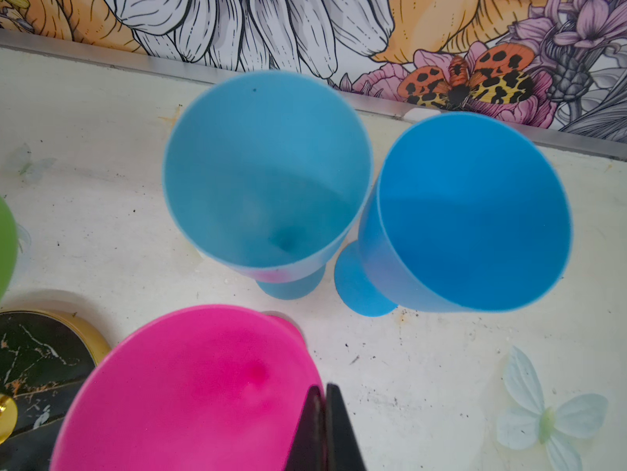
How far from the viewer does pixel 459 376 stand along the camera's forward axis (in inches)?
9.43

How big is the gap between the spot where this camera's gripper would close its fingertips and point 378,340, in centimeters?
17.0

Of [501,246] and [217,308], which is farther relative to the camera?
[501,246]

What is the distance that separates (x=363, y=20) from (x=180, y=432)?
0.338 metres

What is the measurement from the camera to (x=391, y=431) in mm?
224

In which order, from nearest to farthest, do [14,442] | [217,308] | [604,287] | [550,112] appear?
[217,308]
[14,442]
[604,287]
[550,112]

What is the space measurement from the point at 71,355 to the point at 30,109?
0.845 ft

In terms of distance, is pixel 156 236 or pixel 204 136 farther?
pixel 156 236

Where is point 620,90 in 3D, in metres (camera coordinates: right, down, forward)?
(0.344, -0.151, 0.290)

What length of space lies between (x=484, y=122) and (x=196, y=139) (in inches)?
5.10

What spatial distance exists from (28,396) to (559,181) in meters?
0.367

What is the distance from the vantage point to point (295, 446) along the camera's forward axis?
6.5 cm

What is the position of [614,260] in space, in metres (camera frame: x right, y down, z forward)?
(0.338, 0.026, 0.281)

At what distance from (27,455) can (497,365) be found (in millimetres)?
397

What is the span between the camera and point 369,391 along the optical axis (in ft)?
0.764

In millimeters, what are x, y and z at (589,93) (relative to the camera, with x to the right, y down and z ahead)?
(317, -152, 298)

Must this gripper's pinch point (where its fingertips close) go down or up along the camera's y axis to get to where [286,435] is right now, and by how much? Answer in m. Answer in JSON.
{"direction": "down", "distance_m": 0.030}

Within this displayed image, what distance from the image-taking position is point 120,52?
349 millimetres

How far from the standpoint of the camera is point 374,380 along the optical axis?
236 millimetres

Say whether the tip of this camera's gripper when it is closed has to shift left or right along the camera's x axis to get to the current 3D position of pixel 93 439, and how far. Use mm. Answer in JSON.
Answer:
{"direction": "left", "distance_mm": 70}

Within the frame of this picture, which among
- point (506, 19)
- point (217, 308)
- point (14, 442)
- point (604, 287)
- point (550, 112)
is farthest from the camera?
point (550, 112)

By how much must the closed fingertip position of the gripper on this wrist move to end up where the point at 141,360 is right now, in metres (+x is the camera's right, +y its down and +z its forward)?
(-0.063, -0.014, 0.001)

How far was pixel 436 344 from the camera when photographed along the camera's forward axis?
0.247 meters

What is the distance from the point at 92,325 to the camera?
0.790 feet

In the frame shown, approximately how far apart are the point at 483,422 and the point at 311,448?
0.836 ft

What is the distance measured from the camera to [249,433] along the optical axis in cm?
12.1

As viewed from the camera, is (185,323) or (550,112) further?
(550,112)
